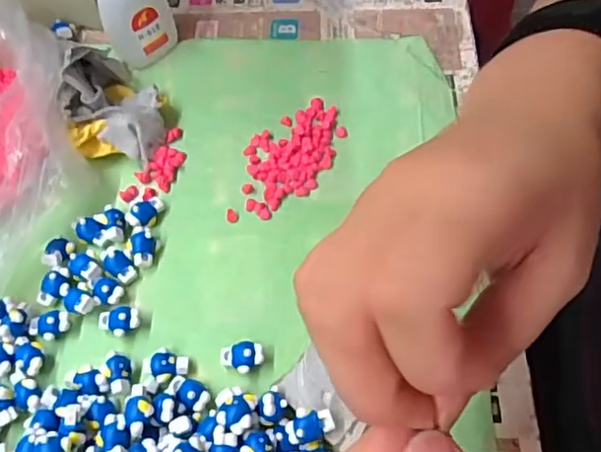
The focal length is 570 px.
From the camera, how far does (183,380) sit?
0.280 meters

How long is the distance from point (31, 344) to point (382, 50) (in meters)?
0.277

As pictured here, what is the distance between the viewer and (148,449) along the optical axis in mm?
249

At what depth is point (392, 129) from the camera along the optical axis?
0.350 meters

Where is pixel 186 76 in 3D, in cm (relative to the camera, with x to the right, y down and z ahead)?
(-7.6, -10.0, 37.9)

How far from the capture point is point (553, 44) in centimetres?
22.6

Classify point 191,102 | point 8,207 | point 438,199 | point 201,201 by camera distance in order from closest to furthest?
point 438,199, point 8,207, point 201,201, point 191,102

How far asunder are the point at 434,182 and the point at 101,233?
226 mm

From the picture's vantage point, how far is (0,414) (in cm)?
27.2

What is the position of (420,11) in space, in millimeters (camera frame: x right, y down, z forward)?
(84, -150, 398)

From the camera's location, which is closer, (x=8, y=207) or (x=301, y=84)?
(x=8, y=207)

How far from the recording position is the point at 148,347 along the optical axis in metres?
0.294

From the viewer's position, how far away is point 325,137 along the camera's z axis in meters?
0.345

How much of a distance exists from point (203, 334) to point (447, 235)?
193mm

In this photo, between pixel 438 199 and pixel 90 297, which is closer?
pixel 438 199

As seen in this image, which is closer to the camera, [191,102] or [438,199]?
[438,199]

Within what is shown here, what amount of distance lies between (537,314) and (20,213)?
25.6 centimetres

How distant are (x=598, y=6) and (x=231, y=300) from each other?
218mm

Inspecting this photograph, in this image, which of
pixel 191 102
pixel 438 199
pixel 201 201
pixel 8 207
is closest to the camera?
pixel 438 199

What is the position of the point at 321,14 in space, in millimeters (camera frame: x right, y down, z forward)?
(15, -150, 402)

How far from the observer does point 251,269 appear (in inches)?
12.29

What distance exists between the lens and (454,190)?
0.142 metres

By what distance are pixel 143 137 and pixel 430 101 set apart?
0.179 metres
